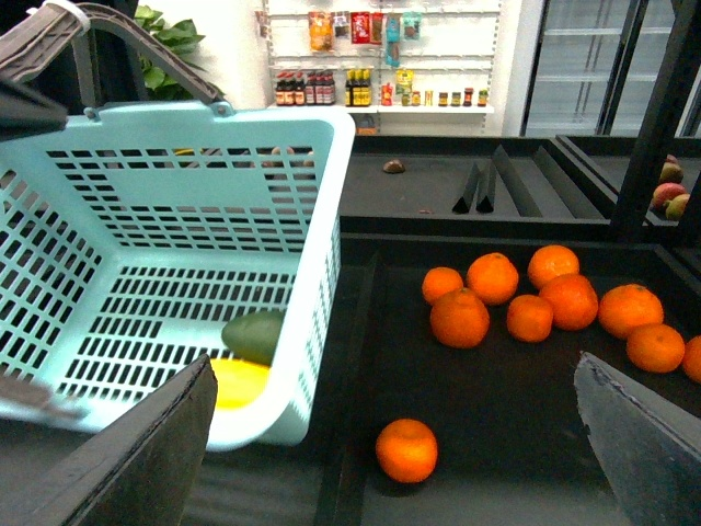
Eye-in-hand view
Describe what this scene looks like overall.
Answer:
It looks like a grocery display, with a group of oranges on a dark surface and one orange sitting apart from the rest. A pale green slotted basket on the left holds a dark green item and a yellow one. Behind them, a white wall has hanging packets and a shelf of bottles and jars.
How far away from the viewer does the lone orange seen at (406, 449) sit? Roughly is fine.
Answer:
about 51 cm
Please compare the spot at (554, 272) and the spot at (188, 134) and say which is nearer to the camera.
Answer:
the spot at (188, 134)
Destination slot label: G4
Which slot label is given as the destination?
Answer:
The destination slot is G4.
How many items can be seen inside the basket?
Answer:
Two items
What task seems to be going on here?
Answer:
Picking produce into a basket
